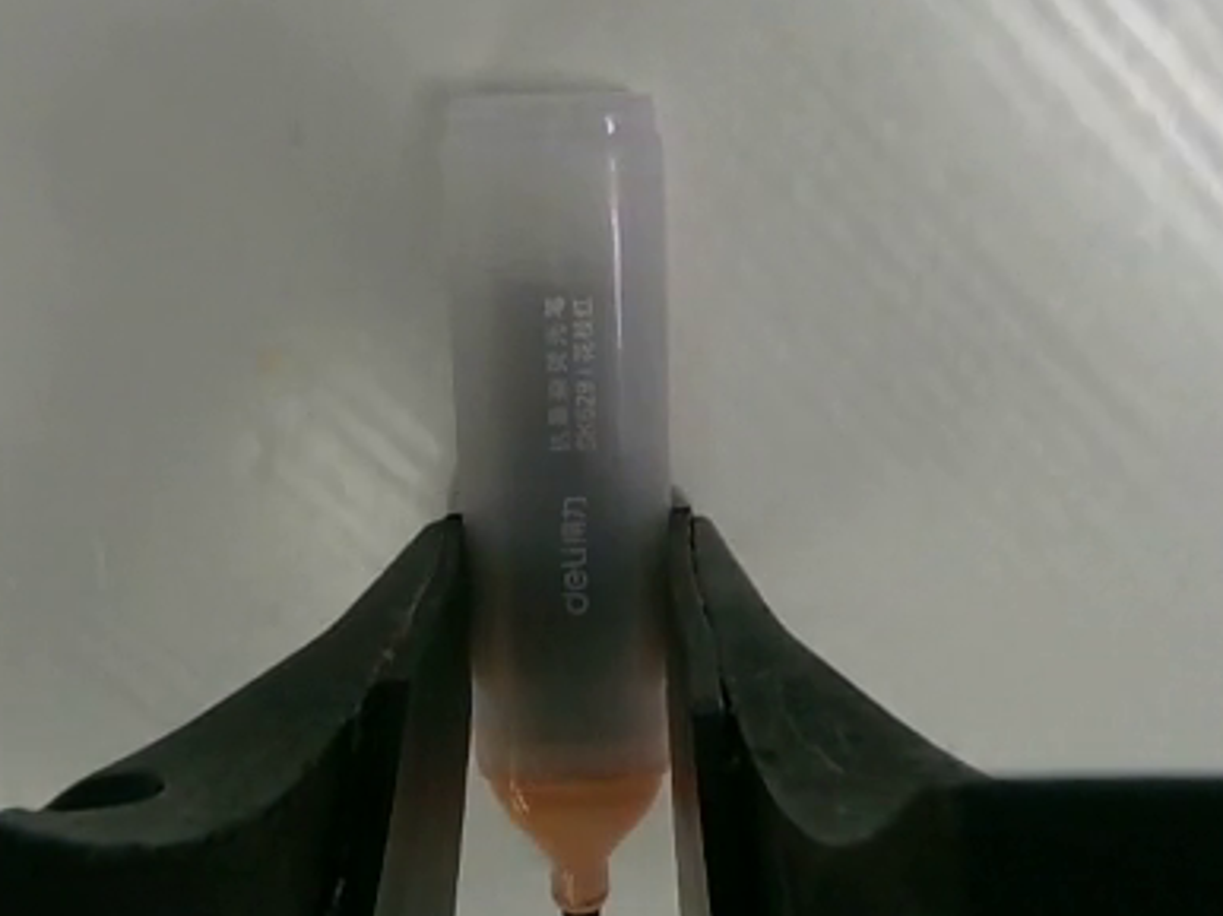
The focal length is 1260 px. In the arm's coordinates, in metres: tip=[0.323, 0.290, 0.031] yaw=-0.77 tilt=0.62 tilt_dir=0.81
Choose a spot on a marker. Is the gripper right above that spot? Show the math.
Marker: at (559, 438)
Spot straight below the gripper: (573, 545)
Gap right in the picture ≈ -0.001 m
Gap up in the picture ≈ 0.016 m
Picture right, in the arm's axes = (cos(yaw), sin(yaw)) = (cos(-0.77), sin(-0.77)) = (0.718, -0.696)
Picture up, in the arm's axes = (-sin(yaw), cos(yaw)) = (0.696, 0.718)
Move = gap right × picture right + gap up × picture up = -0.001 × (0.718, -0.696) + 0.016 × (0.696, 0.718) = (0.010, 0.012) m
Target = tip + move = (0.323, 0.290) + (0.010, 0.012) = (0.333, 0.302) m
Distance to move = √(0.010² + 0.012²) = 0.016 m
Lined up (within 0.02 m)? 0.016 < 0.02, so yes
